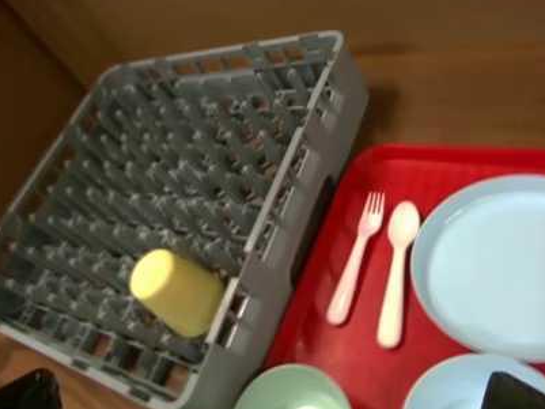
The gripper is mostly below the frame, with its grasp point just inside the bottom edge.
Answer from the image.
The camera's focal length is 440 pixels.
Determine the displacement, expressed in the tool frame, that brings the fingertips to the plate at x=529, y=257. right by 9.3 in, down by 4.7 in, forward by 11.3 in
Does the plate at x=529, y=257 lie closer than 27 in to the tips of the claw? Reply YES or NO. YES
